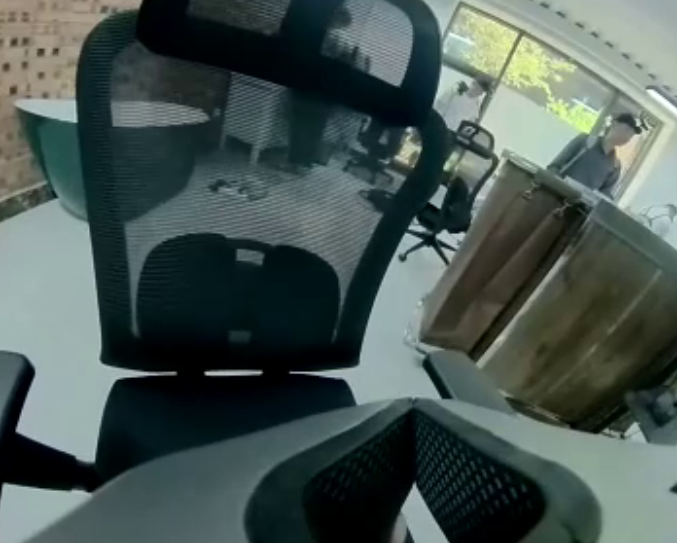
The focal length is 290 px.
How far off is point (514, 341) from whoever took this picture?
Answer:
~38.6 inches
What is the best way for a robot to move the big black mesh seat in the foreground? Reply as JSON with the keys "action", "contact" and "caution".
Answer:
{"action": "push slowly rather than lift", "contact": "solid frame or armrest", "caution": "avoid poking the mesh and keep clear of people"}
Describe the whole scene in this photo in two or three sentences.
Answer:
A black mesh office chair with a headrest fills much of the view in a bright room with a pale floor. Behind it are a large green rounded object by a patterned brick-like wall, another black office chair and some brown wooden panels. Two people are near the large windows, with leafy trees outside.
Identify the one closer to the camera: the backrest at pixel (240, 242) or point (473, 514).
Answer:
point (473, 514)
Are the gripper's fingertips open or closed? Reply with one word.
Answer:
Closed
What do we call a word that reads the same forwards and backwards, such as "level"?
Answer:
It is called a palindrome.
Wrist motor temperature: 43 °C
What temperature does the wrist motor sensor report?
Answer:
The wrist motor sensor reports 43 °C.
